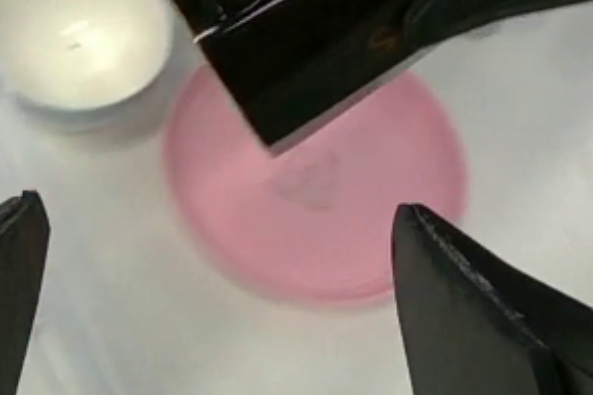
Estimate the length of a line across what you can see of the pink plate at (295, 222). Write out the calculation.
Real size: about 19.3 cm
Opposite edges: (169, 183), (465, 192)
Size in pixels = sqrt((465 - 169)^2 + (192 - 183)^2) = 296 px
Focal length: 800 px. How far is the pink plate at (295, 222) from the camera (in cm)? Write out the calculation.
Depth = focal length * real size / size in pixels = 800 * 19.3 / 296 = 52.2 cm
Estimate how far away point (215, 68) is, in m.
0.233
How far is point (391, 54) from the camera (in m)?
0.245
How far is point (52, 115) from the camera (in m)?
0.467
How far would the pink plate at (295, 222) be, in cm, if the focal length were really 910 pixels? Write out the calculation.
Depth = focal length * real size / size in pixels = 910 * 19.3 / 296 = 59.3 cm
